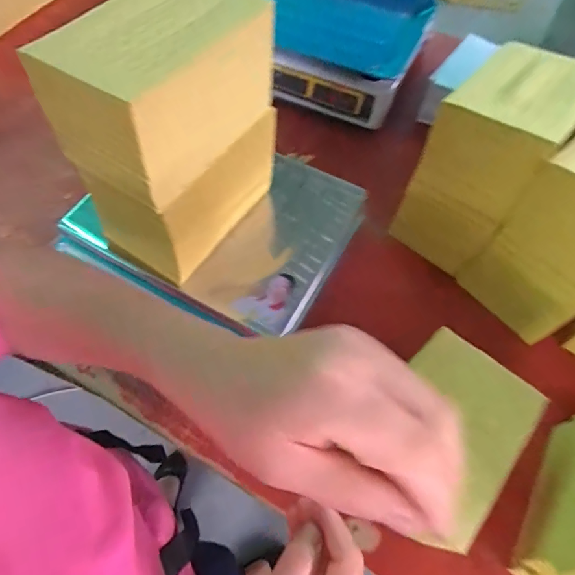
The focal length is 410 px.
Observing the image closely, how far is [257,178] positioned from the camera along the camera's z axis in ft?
1.471

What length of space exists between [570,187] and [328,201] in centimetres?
23.5

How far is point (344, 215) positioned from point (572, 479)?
0.336 metres

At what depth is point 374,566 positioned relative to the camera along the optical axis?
0.416m

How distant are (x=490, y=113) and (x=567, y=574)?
40.9 centimetres

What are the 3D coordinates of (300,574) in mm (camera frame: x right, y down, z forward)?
(8, 182, 266)

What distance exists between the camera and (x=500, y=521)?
1.431 ft

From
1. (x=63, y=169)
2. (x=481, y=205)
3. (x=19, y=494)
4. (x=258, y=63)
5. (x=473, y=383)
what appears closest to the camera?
(x=19, y=494)

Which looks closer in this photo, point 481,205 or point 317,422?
point 317,422

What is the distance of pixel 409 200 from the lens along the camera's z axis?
1.750ft

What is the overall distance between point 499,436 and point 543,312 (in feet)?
0.613

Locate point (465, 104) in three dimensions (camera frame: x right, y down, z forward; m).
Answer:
(0.181, -0.187, 0.422)

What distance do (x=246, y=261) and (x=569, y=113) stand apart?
36.5cm

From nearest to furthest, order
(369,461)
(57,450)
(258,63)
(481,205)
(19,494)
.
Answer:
(369,461) → (19,494) → (57,450) → (258,63) → (481,205)

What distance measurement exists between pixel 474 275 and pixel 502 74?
0.770 feet

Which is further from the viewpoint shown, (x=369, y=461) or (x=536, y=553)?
(x=536, y=553)

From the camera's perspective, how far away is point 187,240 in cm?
39.9

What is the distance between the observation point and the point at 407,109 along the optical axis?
70.1 centimetres

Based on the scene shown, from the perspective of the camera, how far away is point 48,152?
61.1 centimetres

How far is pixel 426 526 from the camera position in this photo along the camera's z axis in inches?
6.49

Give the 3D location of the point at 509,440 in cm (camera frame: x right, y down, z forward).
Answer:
(19.5, 13.4, 37.1)

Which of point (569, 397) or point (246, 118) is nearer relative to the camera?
point (246, 118)

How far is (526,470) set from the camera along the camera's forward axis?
0.468 meters
